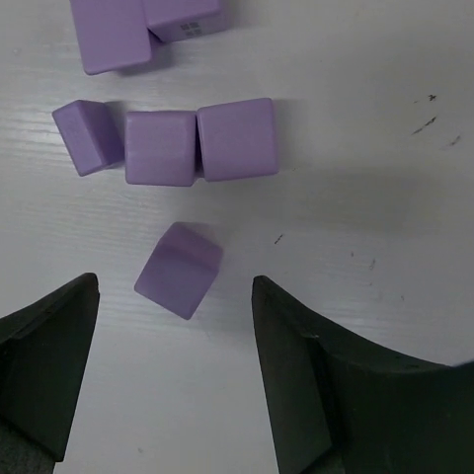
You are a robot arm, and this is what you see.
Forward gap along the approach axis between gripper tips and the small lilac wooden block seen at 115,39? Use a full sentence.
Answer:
Measured along the approach axis, the fingertips are short of the small lilac wooden block seen at 115,39 by 7.8 centimeters.
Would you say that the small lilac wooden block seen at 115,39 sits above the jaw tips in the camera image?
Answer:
Yes.
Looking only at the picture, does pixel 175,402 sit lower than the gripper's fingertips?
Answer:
Yes.
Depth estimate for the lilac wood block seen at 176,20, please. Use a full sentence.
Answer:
In this image, the depth of the lilac wood block seen at 176,20 is roughly 14.7 centimeters.
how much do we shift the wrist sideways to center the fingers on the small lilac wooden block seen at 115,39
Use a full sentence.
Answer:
Laterally, the small lilac wooden block seen at 115,39 lies away from the gripper tips by 2.4 centimeters left.
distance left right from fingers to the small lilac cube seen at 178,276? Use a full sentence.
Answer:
To be in line with the small lilac cube seen at 178,276, the fingertips should slide 0.1 centimeters right.
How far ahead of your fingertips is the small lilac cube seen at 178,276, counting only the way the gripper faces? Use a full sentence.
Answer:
Along the tool axis, the small lilac cube seen at 178,276 sits beyond the tool tip by 1.5 centimeters.
